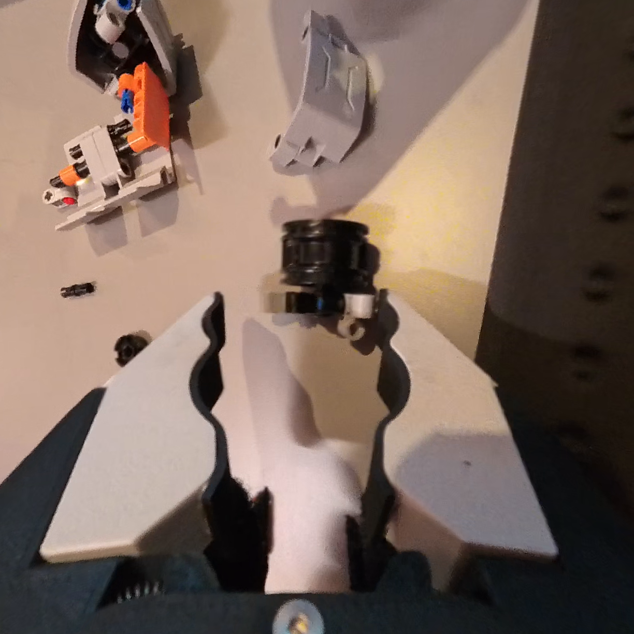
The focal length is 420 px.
The scene depth at the curved grey panel @ 325,99 is 15 cm.
From where the picture was taken, the small black pin @ 78,288 is about 19 cm away.
Comparing the point at 256,282 with the point at 3,248, the object at greater depth is the point at 3,248.
The z-distance from the camera to the grey-and-orange block assembly @ 117,147 is 18 cm.
